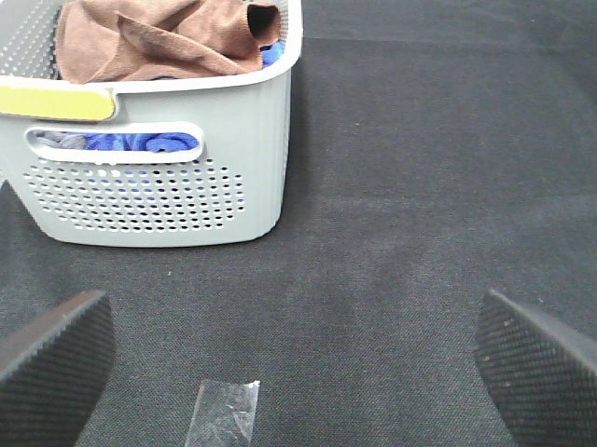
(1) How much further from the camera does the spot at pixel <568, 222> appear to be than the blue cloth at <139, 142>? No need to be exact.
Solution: Roughly 0.14 metres
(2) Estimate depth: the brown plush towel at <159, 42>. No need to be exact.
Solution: Roughly 0.44 metres
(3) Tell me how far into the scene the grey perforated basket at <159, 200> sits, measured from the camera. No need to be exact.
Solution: Roughly 0.37 metres
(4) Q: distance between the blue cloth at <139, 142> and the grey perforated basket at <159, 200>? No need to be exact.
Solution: Roughly 0.06 metres
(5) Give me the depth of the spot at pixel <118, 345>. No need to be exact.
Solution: Roughly 0.37 metres
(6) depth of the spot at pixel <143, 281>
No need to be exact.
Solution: Roughly 0.41 metres
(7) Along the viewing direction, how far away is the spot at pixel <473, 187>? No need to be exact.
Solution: Roughly 0.50 metres
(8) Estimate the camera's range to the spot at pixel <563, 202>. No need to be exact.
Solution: Roughly 0.49 metres
